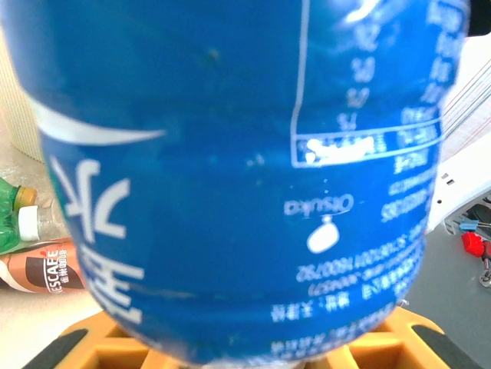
1. if the hand moves 8.9 centimeters straight ahead, does it still fall short of the green bottle @ [11, 219]
Yep
2. Fingertips to the brown Nescafe bottle @ [42, 272], what's the distance, in centimetres?
28.6
3. how much do we shift the wrist sideways to center the fingers on the green bottle @ [11, 219]
[centimetres] Count right as positive.
-25.6
